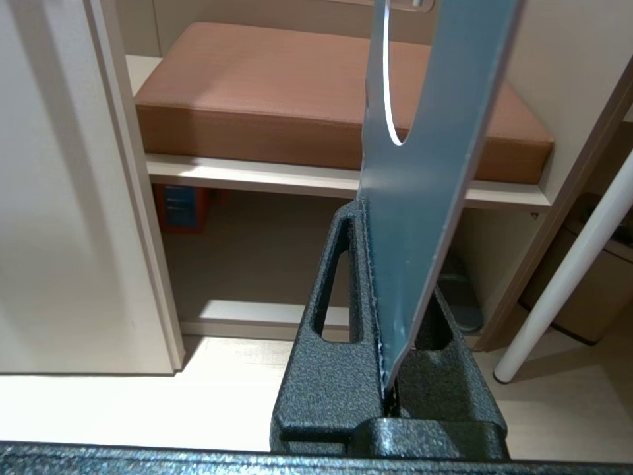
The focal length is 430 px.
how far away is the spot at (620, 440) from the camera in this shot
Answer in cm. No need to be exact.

Around 86 cm.

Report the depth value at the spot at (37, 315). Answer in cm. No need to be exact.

Roughly 74 cm from the viewpoint.

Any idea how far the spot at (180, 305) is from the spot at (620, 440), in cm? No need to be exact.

Just about 97 cm.

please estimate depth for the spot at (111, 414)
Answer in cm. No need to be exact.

The camera is 81 cm from the spot at (111, 414).

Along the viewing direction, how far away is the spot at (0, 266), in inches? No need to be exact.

Close to 26 in.

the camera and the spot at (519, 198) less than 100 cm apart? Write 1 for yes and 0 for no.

1

